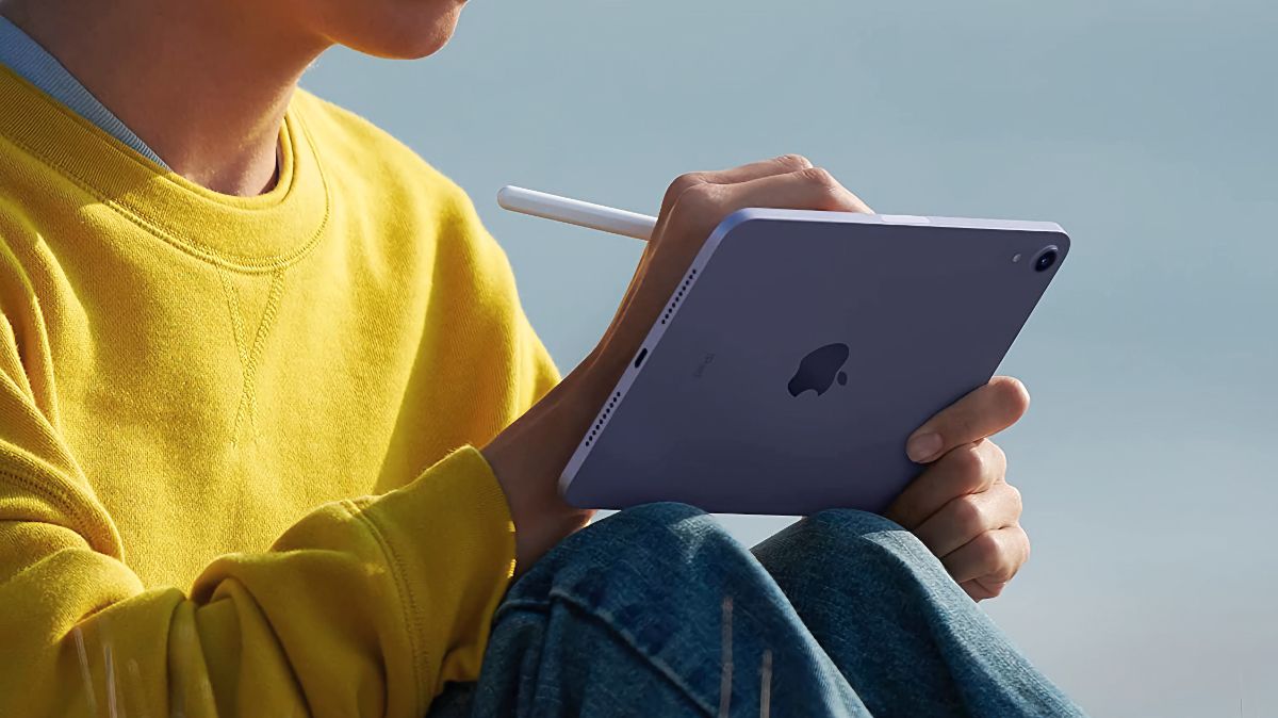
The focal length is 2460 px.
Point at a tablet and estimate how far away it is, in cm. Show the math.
Position in the image: (809, 359)
Endpoints: (560, 486), (1062, 232)
Apparent size = √((1062 - 560)² + (486 - 232)²) = 563 px
Actual size ≈ 20.6 cm
Distance from the camera = focal length · actual size / apparent size = 2460 · 20.6 / 563 = 90.0 cm
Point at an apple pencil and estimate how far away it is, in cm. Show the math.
Position in the image: (576, 212)
Endpoints: (497, 194), (652, 229)
Apparent size = √((652 - 497)² + (229 - 194)²) = 159 px
Actual size ≈ 6.5 cm
Distance from the camera = focal length · actual size / apparent size = 2460 · 6.5 / 159 = 100.6 cm
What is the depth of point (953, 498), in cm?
96.3
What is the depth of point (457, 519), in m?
0.871
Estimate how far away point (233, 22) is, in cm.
100.9
